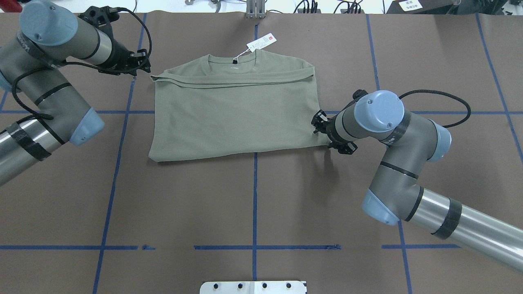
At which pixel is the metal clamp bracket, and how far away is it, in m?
(217, 3), 1.192 m
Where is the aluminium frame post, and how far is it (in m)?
(255, 9), 0.991 m
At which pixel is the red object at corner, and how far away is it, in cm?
(7, 6), 111.9 cm
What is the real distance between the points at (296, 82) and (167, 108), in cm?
41.5
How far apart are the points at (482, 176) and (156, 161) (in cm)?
94.7
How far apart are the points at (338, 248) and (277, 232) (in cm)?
16.5
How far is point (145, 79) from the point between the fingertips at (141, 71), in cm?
12.7
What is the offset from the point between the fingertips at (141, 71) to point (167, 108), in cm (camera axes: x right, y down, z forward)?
4.8, 9.6, 7.2
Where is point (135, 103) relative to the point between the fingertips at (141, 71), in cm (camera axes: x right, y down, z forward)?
-5.8, 8.0, 8.5
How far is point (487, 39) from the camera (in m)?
1.016
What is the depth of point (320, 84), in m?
0.936
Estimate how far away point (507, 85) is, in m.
0.939
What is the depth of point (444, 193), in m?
0.818
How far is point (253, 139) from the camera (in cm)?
84.7
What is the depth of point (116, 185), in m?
0.815
